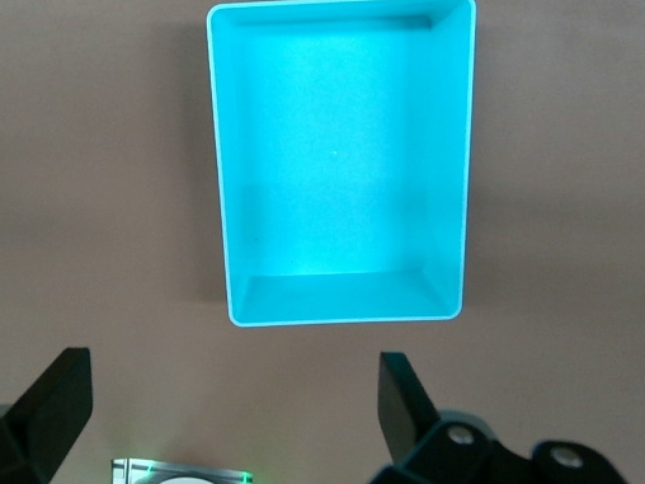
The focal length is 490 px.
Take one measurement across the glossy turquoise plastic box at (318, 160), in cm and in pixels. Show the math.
Actual size: about 24.1 cm
Edge pixels: (218, 164), (469, 155)
Apparent size = sqrt((469 - 218)^2 + (164 - 155)^2) = 251 px
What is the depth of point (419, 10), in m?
0.503
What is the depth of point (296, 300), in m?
0.542
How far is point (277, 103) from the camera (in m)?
0.558
